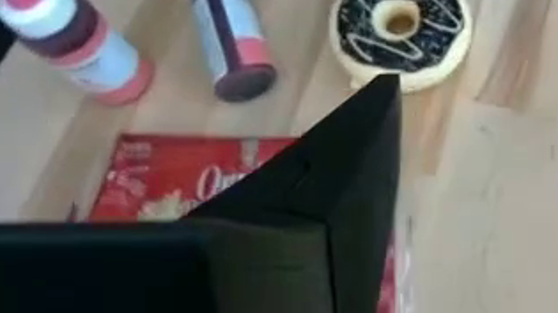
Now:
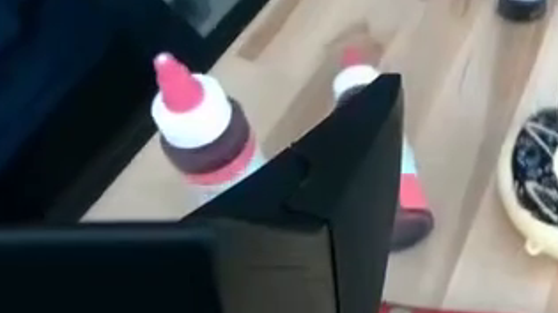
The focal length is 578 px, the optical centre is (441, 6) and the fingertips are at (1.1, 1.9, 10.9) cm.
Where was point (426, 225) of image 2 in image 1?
[270, 75]
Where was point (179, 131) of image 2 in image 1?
[29, 25]
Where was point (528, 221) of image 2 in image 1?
[350, 64]
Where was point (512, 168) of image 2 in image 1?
[338, 24]
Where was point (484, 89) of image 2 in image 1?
out of view
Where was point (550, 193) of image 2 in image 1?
[366, 41]
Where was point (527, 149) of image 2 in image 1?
[350, 7]
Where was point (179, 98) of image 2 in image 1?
out of view
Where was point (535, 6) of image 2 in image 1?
out of view
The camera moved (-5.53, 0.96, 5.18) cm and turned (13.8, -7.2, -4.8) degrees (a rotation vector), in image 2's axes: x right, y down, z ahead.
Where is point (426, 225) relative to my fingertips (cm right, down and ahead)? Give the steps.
Same point in image 1: (270, 75)
Lens distortion: small
With the camera's turn undone = (270, 75) rotated by (-13.8, 7.2, 4.8) degrees = (328, 207)
Shift in x = 328 - 426 = -98 px
Pixels from centre = 328 - 441 = -113 px
Depth = (focal length · move right - pixels from centre · move ahead) / shift = (578 · (-5.53) - (-113) · 5.18) / (-98) = (-3196.34 - (-585.34)) / (-98) = -2611 / (-98) = 26.6 cm
Right of the camera = (x - centre x) · depth / focal length = (426 - 441) · 26.6 / 578 = -0.7 cm
Down from the camera = (y - centre y) · depth / focal length = (225 - 6) · 26.6 / 578 = 10.1 cm
Offset = (right, down, depth) - fingertips = (-0.7, 10.1, 26.6) - (1.1, 1.9, 10.9) = (-1.8, 8.2, 15.7) cm
Between the fingers? no
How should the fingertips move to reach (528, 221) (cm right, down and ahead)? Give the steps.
Same point in image 1: (350, 64)
Lens distortion: small
With the camera's turn undone = (350, 64) rotated by (-13.8, 7.2, 4.8) degrees = (410, 204)
Shift in x = 410 - 528 = -118 px
Pixels from centre = 410 - 441 = -31 px
Depth = (focal length · move right - pixels from centre · move ahead) / shift = (578 · (-5.53) - (-31) · 5.18) / (-118) = (-3196.34 - (-160.58)) / (-118) = -3035.76 / (-118) = 25.7 cm
Right of the camera = (x - centre x) · depth / focal length = (528 - 441) · 25.7 / 578 = 3.9 cm
Down from the camera = (y - centre y) · depth / focal length = (221 - 6) · 25.7 / 578 = 9.6 cm
Offset = (right, down, depth) - fingertips = (3.9, 9.6, 25.7) - (1.1, 1.9, 10.9) = (2.8, 7.7, 14.8) cm
Between the fingers? no
